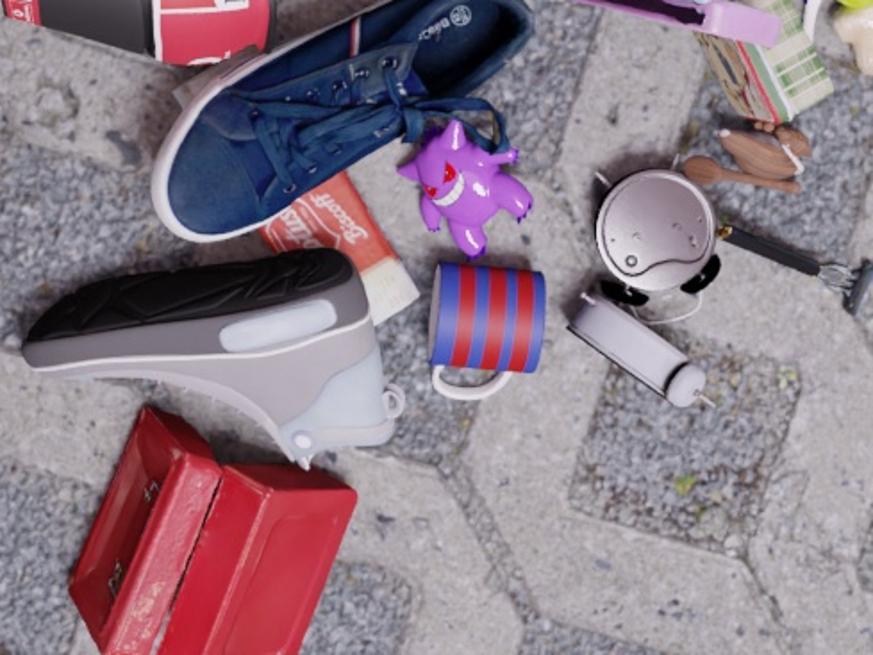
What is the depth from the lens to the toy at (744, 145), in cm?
119.2
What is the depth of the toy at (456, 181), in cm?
118.3
